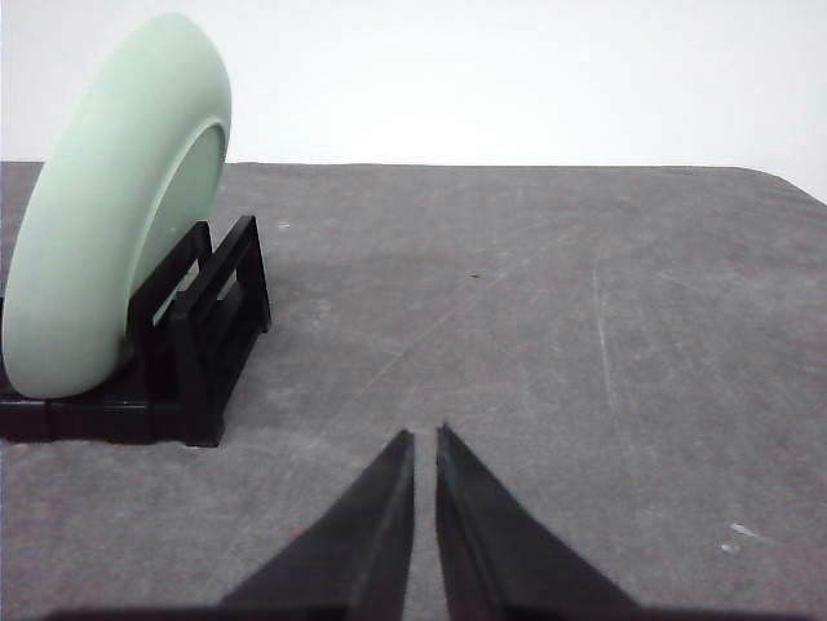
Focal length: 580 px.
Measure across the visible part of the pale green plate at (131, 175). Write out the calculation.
Physical size ~ 17.2 cm
Opposite edges: (14, 387), (211, 42)
Size in the image = sqrt((211 - 14)**2 + (387 - 42)**2) = 397 px
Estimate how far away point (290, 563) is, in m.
0.07
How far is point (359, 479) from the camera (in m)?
0.10
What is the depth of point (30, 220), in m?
0.20
